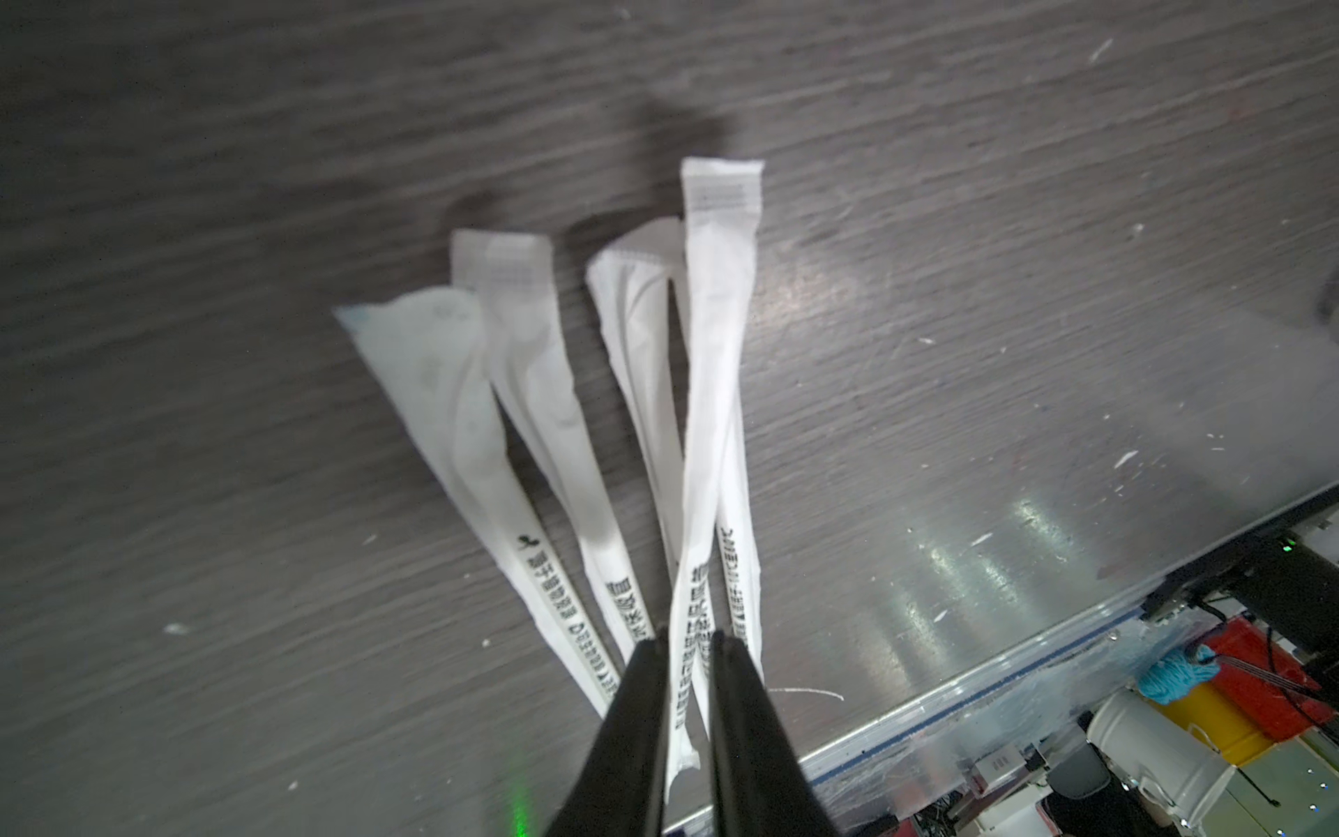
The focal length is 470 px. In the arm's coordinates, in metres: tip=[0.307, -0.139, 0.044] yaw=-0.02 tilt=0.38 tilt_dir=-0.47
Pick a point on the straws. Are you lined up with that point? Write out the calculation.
Straws: pixel (714, 406)
Spot straight below the gripper: (644, 553)
Offset right in the image ~ 0.012 m
Offset up in the image ~ 0.046 m
Image right, in the arm's axes = (cos(yaw), sin(yaw)) = (cos(-0.02), sin(-0.02)) = (1.000, -0.020)
Image up, in the arm's axes = (-sin(yaw), cos(yaw)) = (0.020, 1.000)
Move = offset right * image right + offset up * image up = 0.012 * (1.000, -0.020) + 0.046 * (0.020, 1.000) = (0.013, 0.046) m
Target = tip + move = (0.307, -0.139) + (0.013, 0.046) = (0.320, -0.093) m
Distance to move = sqrt(0.013**2 + 0.046**2) = 0.048 m
Lined up (within 0.02 m)? 0.048 >= 0.02, so no
